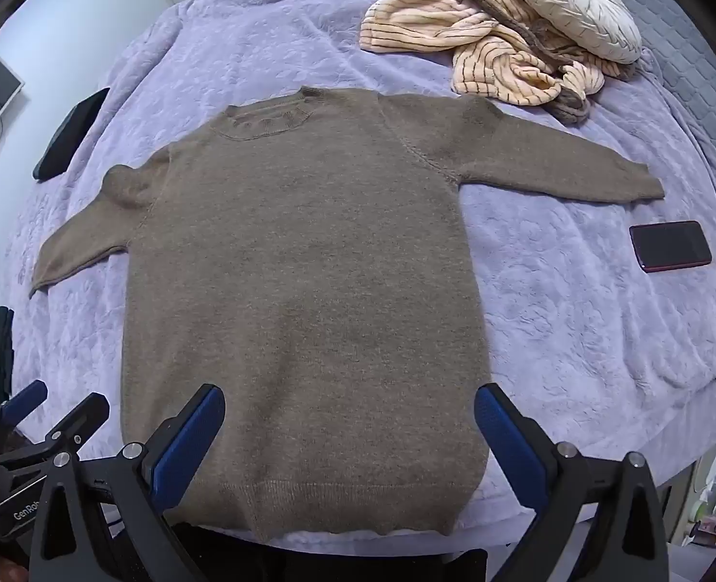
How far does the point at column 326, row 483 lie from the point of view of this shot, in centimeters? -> 21.7 cm
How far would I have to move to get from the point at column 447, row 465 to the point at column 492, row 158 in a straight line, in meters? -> 0.346 m
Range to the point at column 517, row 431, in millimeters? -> 76 mm
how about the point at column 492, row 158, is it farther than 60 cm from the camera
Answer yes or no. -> No
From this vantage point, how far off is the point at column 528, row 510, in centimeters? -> 21.1 cm
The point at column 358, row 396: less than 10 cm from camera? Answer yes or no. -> No
